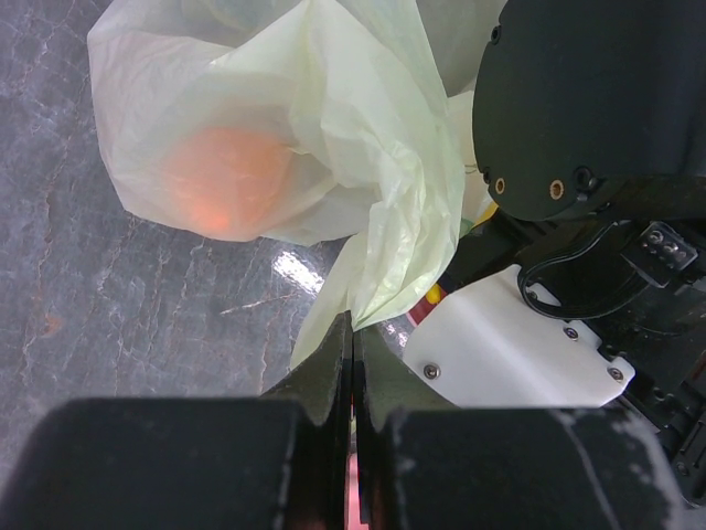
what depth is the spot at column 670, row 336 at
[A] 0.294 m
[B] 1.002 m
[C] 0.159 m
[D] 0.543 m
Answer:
C
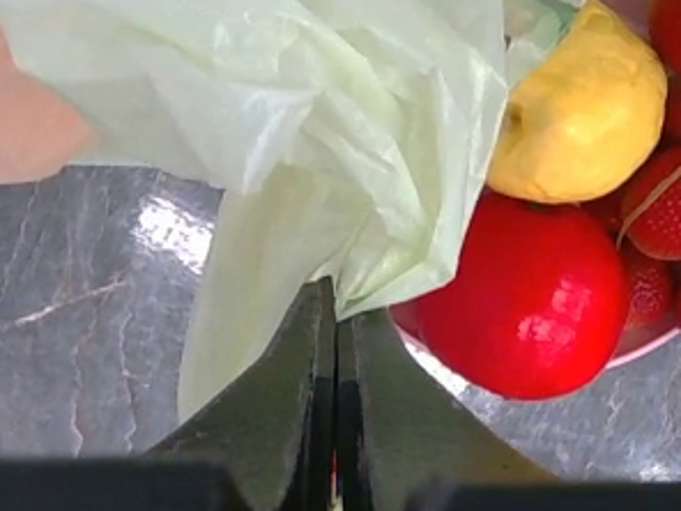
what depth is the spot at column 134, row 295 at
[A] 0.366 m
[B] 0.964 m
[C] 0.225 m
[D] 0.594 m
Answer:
A
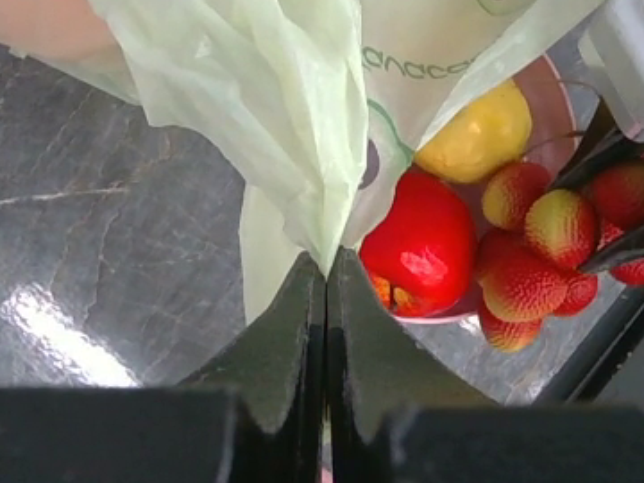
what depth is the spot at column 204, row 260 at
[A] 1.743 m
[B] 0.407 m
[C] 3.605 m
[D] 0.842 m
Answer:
B
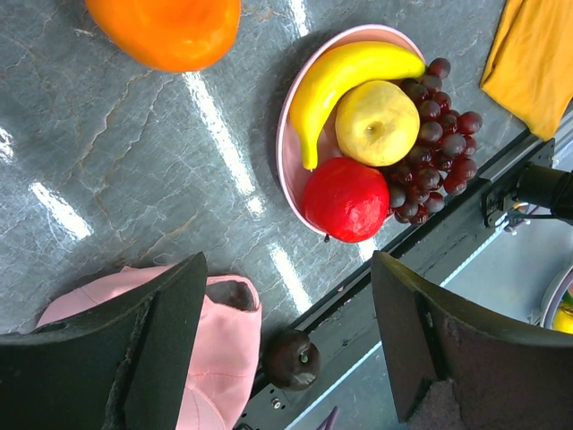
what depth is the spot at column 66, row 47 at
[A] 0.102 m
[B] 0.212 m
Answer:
B
